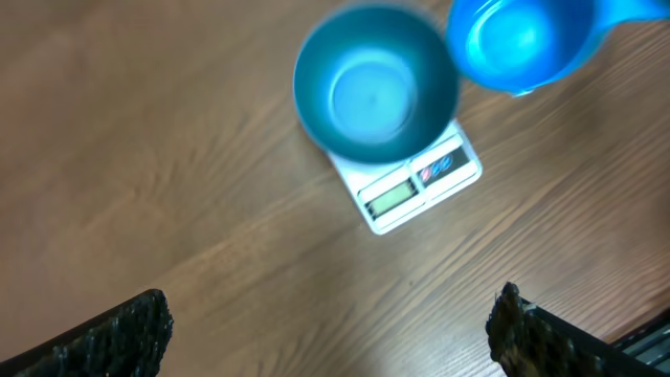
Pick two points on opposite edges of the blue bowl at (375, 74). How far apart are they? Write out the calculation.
Real size ≈ 16.5 cm
Opposite edges: (293, 84), (458, 84)
Size in the image = 458 - 293 = 165 px
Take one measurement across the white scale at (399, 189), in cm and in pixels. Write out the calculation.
Real size ≈ 15.5 cm
Opposite edges: (352, 196), (464, 134)
Size in the image = √((464 - 352)² + (196 - 134)²) = 128 px
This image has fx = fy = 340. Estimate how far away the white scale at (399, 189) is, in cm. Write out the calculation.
Distance = focal length × real size / size in the image = 340 × 15.5 / 128 = 41.2 cm
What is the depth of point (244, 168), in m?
0.444
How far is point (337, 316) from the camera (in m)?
0.434
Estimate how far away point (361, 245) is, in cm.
43.4
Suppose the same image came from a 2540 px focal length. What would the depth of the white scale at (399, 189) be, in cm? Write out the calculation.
Distance = focal length × real size / size in the image = 2540 × 15.5 / 128 = 307.6 cm
